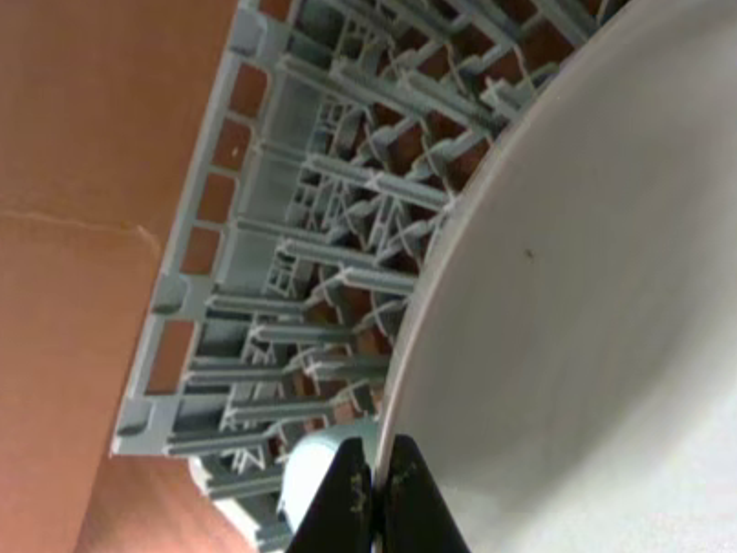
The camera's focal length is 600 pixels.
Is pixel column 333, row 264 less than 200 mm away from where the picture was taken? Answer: No
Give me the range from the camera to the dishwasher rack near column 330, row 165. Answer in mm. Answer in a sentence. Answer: The picture puts the dishwasher rack near column 330, row 165 at a depth of 432 mm.
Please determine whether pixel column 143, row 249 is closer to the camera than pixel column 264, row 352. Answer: No
